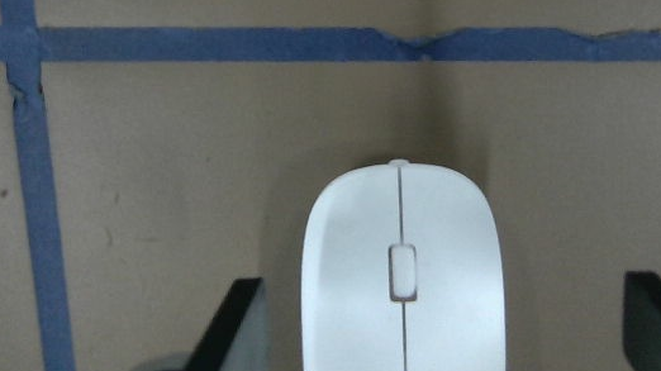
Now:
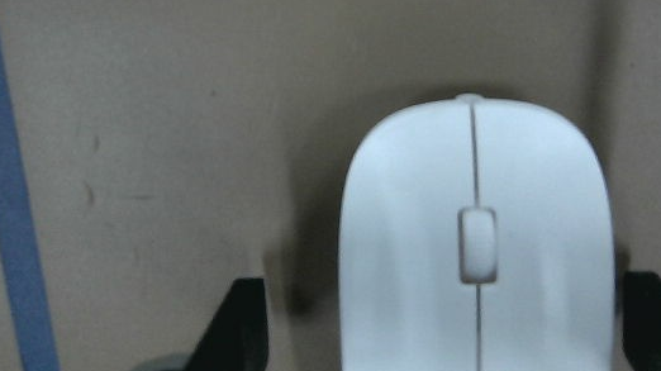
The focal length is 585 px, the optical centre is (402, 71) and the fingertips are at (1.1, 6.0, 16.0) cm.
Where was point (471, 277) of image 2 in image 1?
[398, 297]
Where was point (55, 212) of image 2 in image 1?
[81, 252]
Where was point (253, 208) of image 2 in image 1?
[237, 246]
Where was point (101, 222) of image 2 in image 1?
[117, 259]
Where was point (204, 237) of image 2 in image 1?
[197, 270]
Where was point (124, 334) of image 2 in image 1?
[131, 351]
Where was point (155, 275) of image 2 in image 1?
[157, 302]
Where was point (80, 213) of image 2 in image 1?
[101, 253]
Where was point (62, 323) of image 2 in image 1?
[81, 343]
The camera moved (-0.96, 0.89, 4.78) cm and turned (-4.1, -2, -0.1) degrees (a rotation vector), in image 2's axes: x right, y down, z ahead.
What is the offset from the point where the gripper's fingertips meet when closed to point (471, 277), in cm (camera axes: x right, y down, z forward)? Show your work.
In image 1: (398, 297)
Lens distortion: small
Corrected for the turn = (398, 297) rotated by (4.1, 2, 0.1) degrees = (418, 250)
Shift in x = 418 − 471 = -53 px
Pixels from centre = 418 − 402 = 16 px
Depth = (focal length × move right − pixels from centre × move ahead) / shift = (585 × (-0.96) − 16 × 4.78) / (-53) = (-561.6 − 76.48) / (-53) = -638.08 / (-53) = 12.0 cm
Right of the camera = (x − centre x) × depth / focal length = (471 − 402) × 12.0 / 585 = 1.4 cm
Down from the camera = (y − centre y) × depth / focal length = (277 − 71) × 12.0 / 585 = 4.2 cm
From the fingertips = (right, down, depth) − fingertips = (1.4, 4.2, 12.0) − (1.1, 6.0, 16.0) = (0.3, -1.8, -4.0) cm
If I closed now, would that point be between the fingertips? no
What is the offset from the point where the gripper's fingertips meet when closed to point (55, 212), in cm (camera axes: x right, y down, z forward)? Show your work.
In image 1: (81, 252)
Lens distortion: small
Corrected for the turn = (81, 252) rotated by (4.1, 2, 0.1) degrees = (113, 204)
Shift in x = 113 − 55 = 58 px
Pixels from centre = 113 − 402 = -289 px
Depth = (focal length × move right − pixels from centre × move ahead) / shift = (585 × (-0.96) − (-289) × 4.78) / 58 = (-561.6 − (-1381.42)) / 58 = 819.82 / 58 = 14.1 cm
Right of the camera = (x − centre x) × depth / focal length = (55 − 402) × 14.1 / 585 = -8.4 cm
Down from the camera = (y − centre y) × depth / focal length = (212 − 71) × 14.1 / 585 = 3.4 cm
From the fingertips = (right, down, depth) − fingertips = (-8.4, 3.4, 14.1) − (1.1, 6.0, 16.0) = (-9.5, -2.6, -1.9) cm
If I closed now, would that point be between the fingertips? no
